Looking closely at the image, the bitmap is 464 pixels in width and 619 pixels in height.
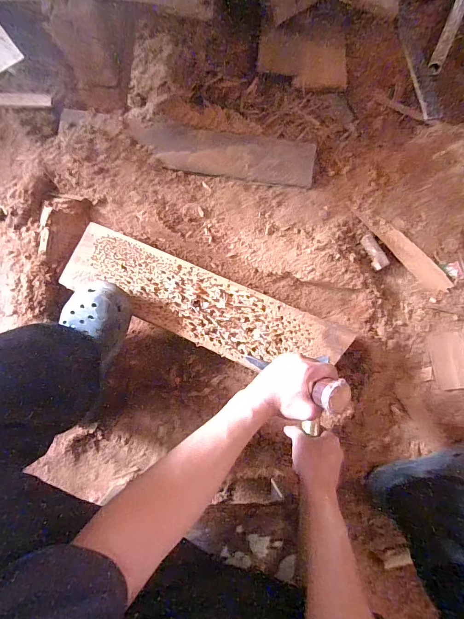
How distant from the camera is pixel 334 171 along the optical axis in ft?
2.250

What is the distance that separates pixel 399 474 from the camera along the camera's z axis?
634 mm

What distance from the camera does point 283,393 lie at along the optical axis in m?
0.419

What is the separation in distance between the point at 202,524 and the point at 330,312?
1.368 ft

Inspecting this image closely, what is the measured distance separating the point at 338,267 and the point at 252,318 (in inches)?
7.55

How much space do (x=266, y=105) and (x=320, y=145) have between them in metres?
0.134

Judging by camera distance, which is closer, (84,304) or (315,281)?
(84,304)

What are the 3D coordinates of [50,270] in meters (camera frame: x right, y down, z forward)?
(-0.331, -0.072, 0.628)

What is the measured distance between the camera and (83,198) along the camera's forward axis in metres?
0.648

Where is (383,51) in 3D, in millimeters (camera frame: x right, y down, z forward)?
(308, -525, 700)

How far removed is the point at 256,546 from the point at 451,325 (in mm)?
529

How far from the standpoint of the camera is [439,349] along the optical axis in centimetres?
66.3

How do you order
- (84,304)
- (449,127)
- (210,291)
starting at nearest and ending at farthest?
(84,304)
(210,291)
(449,127)

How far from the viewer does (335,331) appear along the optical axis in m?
0.583

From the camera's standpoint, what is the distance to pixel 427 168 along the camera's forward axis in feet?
2.355

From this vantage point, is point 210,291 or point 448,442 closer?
point 210,291

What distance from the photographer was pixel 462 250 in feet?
2.260

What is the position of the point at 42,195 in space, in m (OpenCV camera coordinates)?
(-0.349, -0.209, 0.631)

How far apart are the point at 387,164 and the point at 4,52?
0.750 metres

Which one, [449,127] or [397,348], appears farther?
[449,127]

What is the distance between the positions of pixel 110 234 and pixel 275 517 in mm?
522

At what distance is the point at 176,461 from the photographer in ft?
1.110

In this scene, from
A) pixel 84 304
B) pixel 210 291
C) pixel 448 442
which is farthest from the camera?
pixel 448 442
